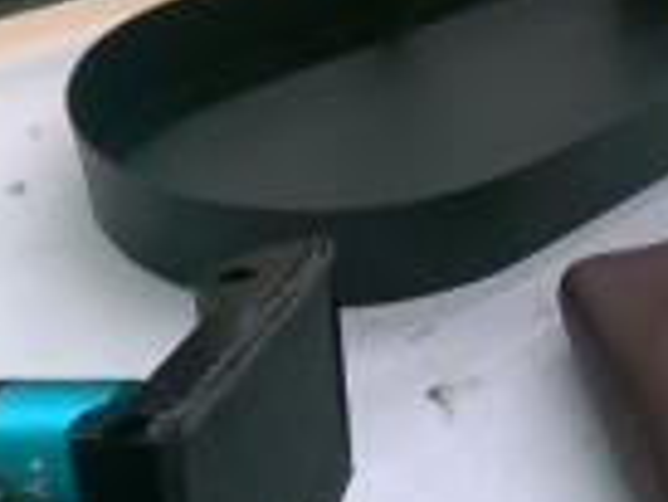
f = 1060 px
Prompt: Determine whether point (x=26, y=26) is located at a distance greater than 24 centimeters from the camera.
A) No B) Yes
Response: B) Yes

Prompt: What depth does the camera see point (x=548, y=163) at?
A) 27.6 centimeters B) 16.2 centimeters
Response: A) 27.6 centimeters

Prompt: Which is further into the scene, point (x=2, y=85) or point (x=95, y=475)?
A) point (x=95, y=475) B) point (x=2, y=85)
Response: B) point (x=2, y=85)

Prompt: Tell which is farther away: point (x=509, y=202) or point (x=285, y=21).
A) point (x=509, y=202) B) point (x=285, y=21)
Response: B) point (x=285, y=21)

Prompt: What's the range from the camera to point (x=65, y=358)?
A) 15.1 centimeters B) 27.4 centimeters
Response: B) 27.4 centimeters

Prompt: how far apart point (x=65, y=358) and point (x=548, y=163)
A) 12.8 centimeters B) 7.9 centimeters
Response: A) 12.8 centimeters

